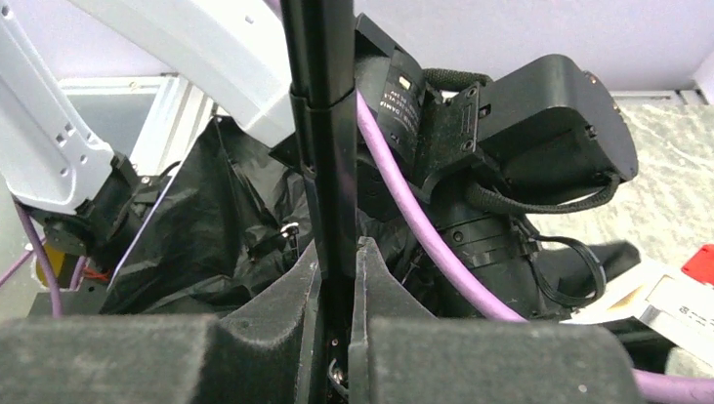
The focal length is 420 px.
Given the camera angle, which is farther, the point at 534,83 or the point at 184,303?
the point at 184,303

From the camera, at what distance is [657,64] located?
608 millimetres

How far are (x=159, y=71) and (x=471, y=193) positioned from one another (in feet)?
1.949

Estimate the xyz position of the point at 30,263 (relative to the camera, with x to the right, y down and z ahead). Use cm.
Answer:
(-36.4, 6.9, 47.5)

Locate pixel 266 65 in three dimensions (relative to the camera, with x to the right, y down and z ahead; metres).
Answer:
(-0.038, -0.057, 0.176)

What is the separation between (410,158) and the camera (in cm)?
20.4

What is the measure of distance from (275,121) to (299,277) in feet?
0.352

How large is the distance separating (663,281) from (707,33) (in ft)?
1.873

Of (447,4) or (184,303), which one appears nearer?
(184,303)

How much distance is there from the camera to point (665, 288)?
0.190m

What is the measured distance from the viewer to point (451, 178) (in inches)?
8.66

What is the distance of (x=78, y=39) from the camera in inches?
23.58

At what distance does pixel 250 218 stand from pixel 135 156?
23.1cm

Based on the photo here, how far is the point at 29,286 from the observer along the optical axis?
1.511 ft

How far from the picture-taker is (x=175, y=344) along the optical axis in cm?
3.3

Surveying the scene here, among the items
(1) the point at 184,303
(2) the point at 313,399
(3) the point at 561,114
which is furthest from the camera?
(1) the point at 184,303

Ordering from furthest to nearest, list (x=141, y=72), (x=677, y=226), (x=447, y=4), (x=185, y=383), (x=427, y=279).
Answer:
(x=141, y=72) > (x=447, y=4) > (x=677, y=226) > (x=427, y=279) > (x=185, y=383)

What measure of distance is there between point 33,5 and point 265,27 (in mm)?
577

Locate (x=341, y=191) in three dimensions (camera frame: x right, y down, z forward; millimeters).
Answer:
(-3, -2, 83)

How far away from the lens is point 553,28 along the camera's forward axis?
563mm

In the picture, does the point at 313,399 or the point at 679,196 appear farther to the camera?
the point at 679,196

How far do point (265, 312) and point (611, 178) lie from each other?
0.552 feet

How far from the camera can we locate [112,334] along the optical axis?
0.109ft
